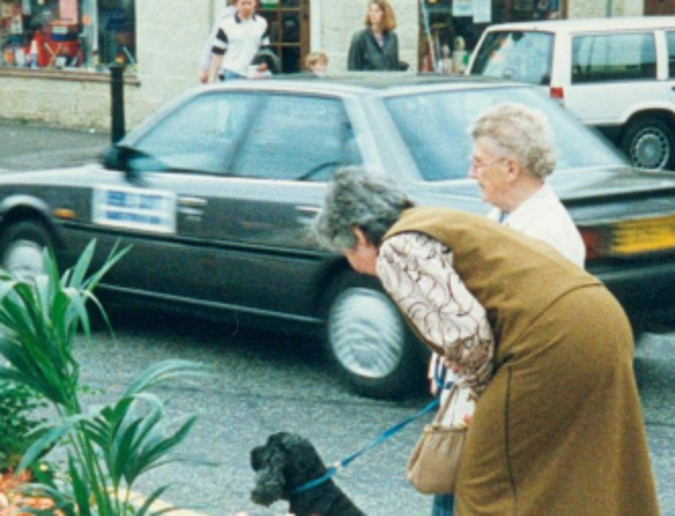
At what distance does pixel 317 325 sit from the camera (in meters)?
9.10

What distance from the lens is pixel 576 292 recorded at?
4.45 m

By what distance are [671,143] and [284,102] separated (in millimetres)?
9968

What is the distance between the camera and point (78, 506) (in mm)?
4659

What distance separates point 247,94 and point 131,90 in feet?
44.9

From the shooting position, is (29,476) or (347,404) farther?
(347,404)

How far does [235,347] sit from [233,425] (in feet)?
5.83

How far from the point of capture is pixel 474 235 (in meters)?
4.46

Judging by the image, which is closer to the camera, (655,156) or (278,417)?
(278,417)

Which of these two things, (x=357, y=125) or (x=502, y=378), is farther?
(x=357, y=125)

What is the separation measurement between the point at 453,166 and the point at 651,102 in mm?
9789

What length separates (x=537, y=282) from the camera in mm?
4448

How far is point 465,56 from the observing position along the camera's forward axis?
22.5 meters

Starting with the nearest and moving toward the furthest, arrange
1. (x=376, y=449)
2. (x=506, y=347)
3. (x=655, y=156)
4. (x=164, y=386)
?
(x=506, y=347)
(x=376, y=449)
(x=164, y=386)
(x=655, y=156)

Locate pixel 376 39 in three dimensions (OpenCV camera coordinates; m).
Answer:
(0.35, -1.98, 16.71)

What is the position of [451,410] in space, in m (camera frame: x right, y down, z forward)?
(0.30, 0.40, 4.78)

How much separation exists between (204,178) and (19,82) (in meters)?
15.3

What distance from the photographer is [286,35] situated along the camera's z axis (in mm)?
22184

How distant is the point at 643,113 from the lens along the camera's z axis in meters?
18.4

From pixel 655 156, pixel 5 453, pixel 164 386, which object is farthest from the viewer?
pixel 655 156

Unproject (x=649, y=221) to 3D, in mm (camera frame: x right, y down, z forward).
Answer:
(1450, -169, 8585)

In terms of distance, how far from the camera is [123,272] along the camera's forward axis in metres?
9.90

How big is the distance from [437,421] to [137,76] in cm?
1853
